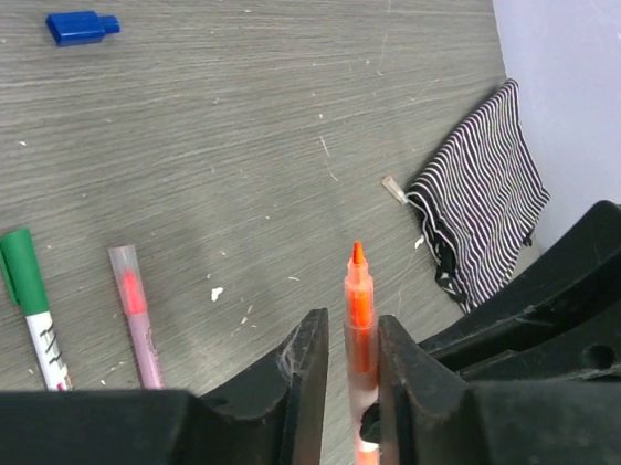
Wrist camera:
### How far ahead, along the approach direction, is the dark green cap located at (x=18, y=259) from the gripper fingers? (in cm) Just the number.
5

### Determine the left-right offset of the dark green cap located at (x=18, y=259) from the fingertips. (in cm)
left: 16

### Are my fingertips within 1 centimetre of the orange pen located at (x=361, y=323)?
No.

